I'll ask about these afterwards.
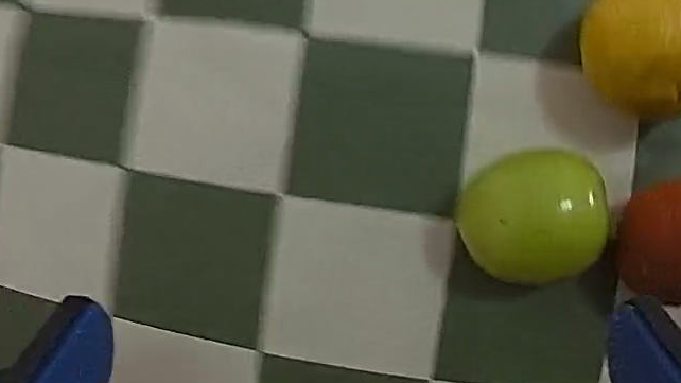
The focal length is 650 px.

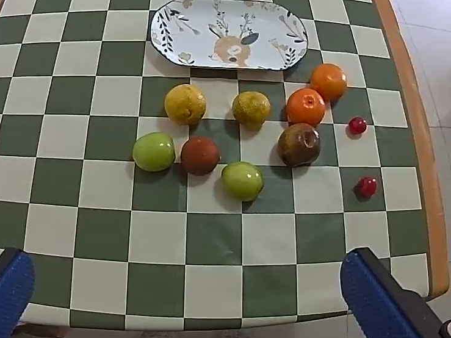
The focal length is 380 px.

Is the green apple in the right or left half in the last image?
left

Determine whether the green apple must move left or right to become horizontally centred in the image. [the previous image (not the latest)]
left

